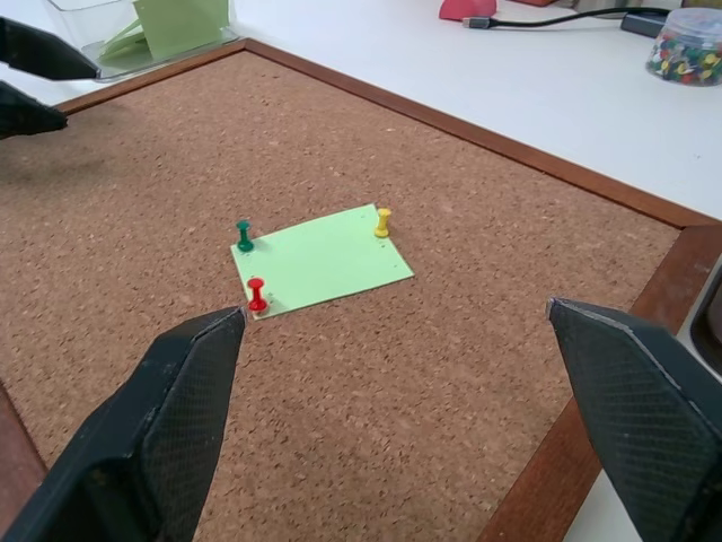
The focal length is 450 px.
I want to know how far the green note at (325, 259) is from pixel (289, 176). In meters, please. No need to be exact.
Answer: 0.07m.
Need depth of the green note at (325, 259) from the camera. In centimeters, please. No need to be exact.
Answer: 21cm.
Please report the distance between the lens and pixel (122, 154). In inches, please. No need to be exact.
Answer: 11in.
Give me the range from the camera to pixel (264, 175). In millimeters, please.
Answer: 255mm.
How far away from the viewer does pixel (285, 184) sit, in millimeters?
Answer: 249mm.
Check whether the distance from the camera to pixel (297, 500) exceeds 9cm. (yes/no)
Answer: Yes.
